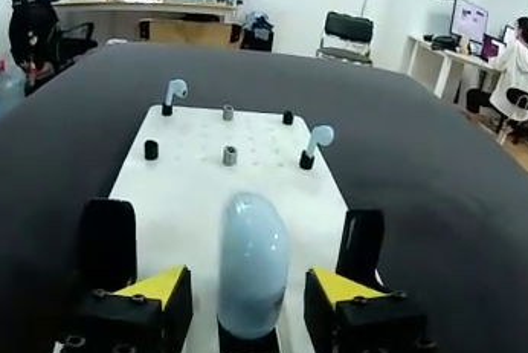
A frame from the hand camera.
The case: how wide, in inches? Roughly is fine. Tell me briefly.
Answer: Maybe 1 inch.
